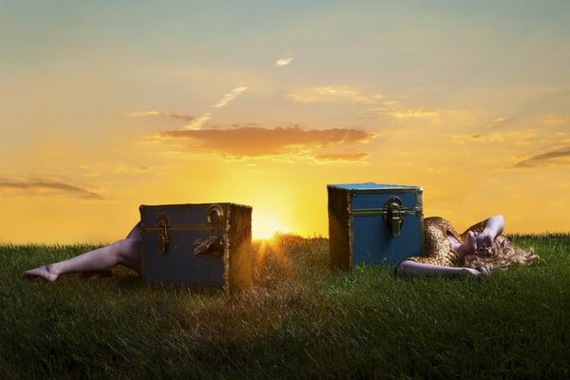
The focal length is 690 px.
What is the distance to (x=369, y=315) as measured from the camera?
5.43m

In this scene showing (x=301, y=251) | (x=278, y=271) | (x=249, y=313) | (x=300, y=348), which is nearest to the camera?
(x=300, y=348)

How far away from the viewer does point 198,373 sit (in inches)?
172

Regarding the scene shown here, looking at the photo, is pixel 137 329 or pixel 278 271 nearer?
pixel 137 329

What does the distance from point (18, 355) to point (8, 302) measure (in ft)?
5.81

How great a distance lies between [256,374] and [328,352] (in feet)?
1.88

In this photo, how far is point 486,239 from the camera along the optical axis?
8.29 metres

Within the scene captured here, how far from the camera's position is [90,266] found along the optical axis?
8188 millimetres

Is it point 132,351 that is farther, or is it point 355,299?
point 355,299

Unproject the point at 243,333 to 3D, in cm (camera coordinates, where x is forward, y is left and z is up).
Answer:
(502, 30, -105)

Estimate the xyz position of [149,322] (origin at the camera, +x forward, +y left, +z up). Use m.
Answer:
(5.64, 1.11, -1.09)

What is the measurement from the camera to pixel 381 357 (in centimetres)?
431

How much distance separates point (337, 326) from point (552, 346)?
151cm

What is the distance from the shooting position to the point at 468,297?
607cm

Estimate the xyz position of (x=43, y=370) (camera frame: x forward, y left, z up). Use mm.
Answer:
(4766, 1680, -1257)

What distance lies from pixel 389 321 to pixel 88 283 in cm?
399

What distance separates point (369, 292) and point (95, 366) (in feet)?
9.04

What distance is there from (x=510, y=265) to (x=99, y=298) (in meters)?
4.68

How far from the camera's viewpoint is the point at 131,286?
25.3 feet

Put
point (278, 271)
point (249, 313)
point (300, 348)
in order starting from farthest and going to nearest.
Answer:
point (278, 271) → point (249, 313) → point (300, 348)

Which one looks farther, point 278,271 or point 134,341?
point 278,271

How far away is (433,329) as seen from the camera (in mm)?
4875

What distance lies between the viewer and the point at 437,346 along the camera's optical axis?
4547 millimetres
